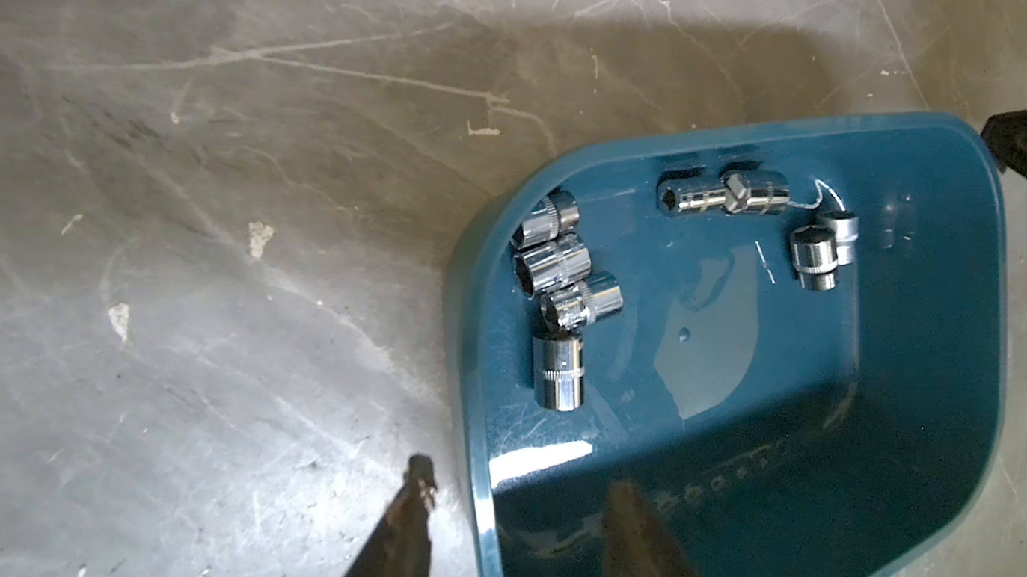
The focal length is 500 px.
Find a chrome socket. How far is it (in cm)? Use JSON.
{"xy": [591, 297], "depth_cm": 19.0}
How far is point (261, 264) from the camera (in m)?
0.16
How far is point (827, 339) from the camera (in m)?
0.26
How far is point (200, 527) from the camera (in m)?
0.16
